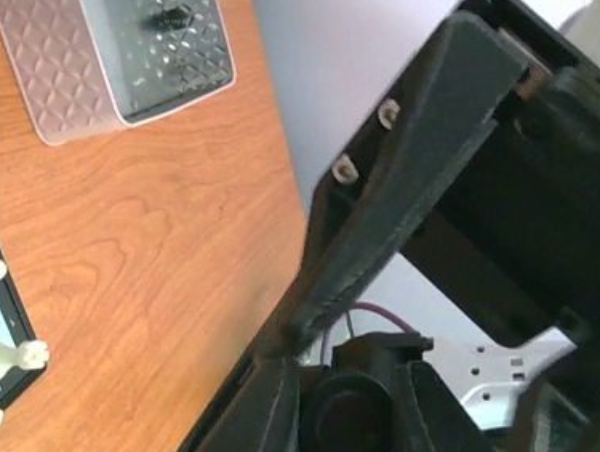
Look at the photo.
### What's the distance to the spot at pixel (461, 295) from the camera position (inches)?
Estimated at 6.7 in.

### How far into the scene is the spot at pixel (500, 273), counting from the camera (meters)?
It's roughly 0.159 m from the lens.

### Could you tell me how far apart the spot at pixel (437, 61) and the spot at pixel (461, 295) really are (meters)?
It's about 0.075 m.

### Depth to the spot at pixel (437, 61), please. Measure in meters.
The camera is 0.119 m from the spot at pixel (437, 61).

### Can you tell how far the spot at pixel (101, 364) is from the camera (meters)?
I'd estimate 0.363 m.

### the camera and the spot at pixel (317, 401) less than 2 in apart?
Nope.

